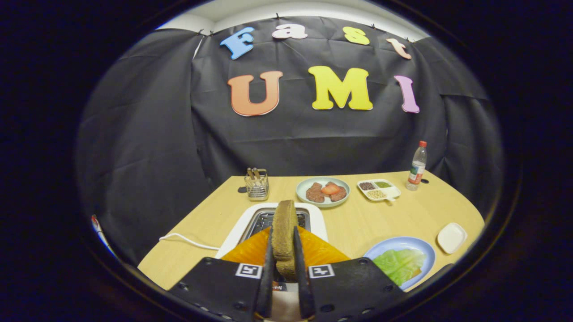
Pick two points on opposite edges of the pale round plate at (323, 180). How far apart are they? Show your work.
Physical size ≈ 20.8 cm
Opposite edges: (296, 192), (350, 192)
Size in pixels = 350 − 296 = 54 px
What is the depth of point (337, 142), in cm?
76.4
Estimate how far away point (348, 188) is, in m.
0.515
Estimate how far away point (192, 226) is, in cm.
34.3
